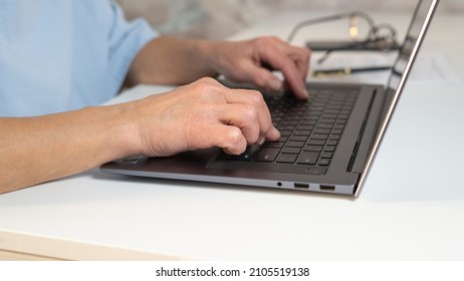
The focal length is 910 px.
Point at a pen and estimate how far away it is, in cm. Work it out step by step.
Location: (348, 70)
Edges: (312, 73), (391, 67)
Size in the image = sqrt((391 - 312)^2 + (73 - 67)^2) = 79 px
Real size: about 11.5 cm
Depth = focal length * real size / size in the image = 910 * 11.5 / 79 = 132.5 cm
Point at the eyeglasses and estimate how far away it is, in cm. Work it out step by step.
Location: (367, 43)
Edges: (293, 28), (396, 37)
Size in the image = sqrt((396 - 293)^2 + (37 - 28)^2) = 103 px
Real size: about 17.1 cm
Depth = focal length * real size / size in the image = 910 * 17.1 / 103 = 151.1 cm
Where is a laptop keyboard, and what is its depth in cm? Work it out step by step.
Location: (303, 130)
Edges: (219, 159), (357, 95)
Size in the image = sqrt((357 - 219)^2 + (159 - 95)^2) = 152 px
Real size: about 17.5 cm
Depth = focal length * real size / size in the image = 910 * 17.5 / 152 = 104.8 cm
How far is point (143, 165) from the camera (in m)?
0.975
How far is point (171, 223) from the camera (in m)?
0.897
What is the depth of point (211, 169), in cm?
95.8
